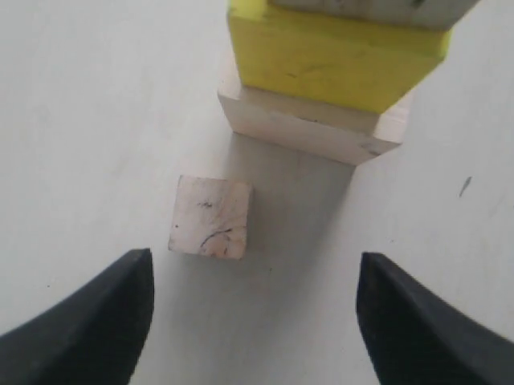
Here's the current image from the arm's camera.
* **hand lateral shift for the wood cube at (x=347, y=135) (m):** right by 0.04
* **pre-approach end effector alignment for the yellow cube at (x=324, y=58) (m):** right by 0.02, then up by 0.06
* **the smallest cube at (x=211, y=206) side relative to gripper (left/right):** left
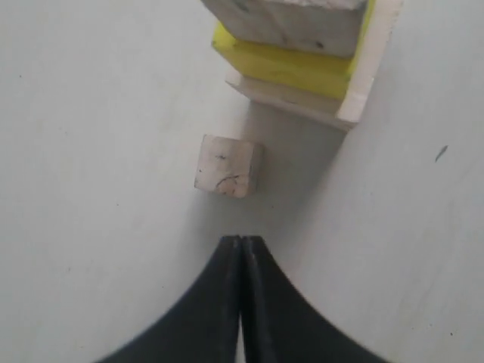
* **hand lateral shift for the smallest cube (m):** left by 0.01
